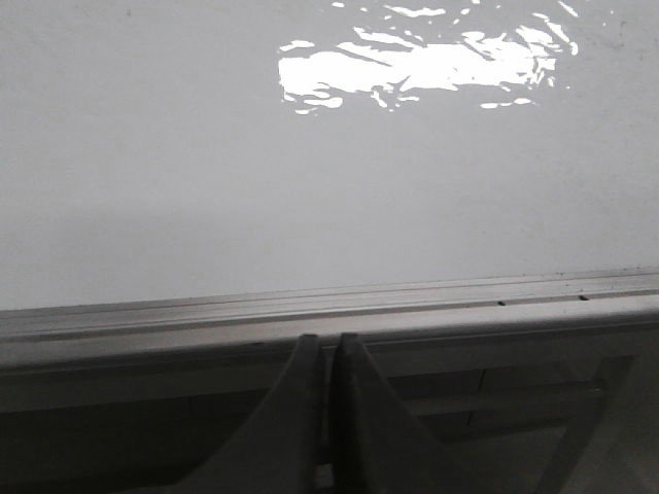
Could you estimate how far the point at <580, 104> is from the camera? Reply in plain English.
About 20.8 cm.
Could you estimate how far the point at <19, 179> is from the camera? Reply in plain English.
About 18.4 cm.
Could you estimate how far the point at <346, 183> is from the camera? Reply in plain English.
About 19.3 cm.
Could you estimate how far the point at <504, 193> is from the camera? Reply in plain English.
About 19.8 cm.
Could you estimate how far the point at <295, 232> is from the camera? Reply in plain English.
About 18.8 cm.
